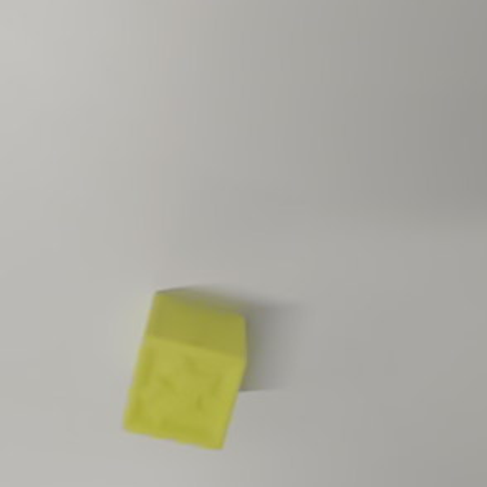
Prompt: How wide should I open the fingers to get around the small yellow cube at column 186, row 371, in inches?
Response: 2.3 inches

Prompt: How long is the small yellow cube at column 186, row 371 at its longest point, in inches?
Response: 3.2 inches

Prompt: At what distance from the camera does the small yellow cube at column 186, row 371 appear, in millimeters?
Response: 430 millimeters

